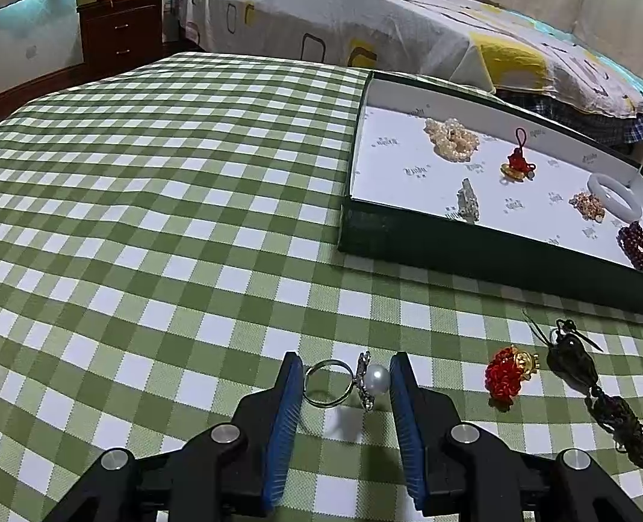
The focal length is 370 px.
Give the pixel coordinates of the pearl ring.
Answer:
[347, 382]

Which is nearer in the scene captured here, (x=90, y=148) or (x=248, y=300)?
(x=248, y=300)

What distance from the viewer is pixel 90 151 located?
0.786ft

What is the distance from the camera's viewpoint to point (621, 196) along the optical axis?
293mm

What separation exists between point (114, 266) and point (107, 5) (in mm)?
1935

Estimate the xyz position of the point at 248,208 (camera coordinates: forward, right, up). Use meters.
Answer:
(0.206, -0.041, 0.029)

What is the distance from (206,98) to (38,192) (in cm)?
17.4

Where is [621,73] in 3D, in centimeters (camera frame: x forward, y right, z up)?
(107.1, 129.6, 85.5)

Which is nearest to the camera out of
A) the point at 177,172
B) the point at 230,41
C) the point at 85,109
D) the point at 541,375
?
the point at 541,375

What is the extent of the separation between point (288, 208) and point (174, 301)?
8.5 cm

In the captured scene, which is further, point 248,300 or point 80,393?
point 248,300

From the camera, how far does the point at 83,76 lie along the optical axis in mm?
1605

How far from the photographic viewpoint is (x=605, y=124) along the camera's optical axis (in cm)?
82.5

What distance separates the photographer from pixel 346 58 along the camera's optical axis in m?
0.661

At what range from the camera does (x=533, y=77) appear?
0.521 meters

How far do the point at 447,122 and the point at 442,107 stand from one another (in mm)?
45

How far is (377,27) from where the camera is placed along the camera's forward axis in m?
0.569

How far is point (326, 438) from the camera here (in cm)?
12.4
